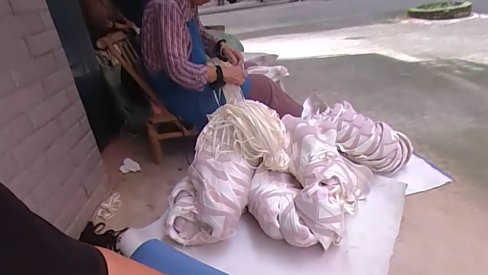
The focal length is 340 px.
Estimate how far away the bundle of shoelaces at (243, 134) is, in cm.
114.7
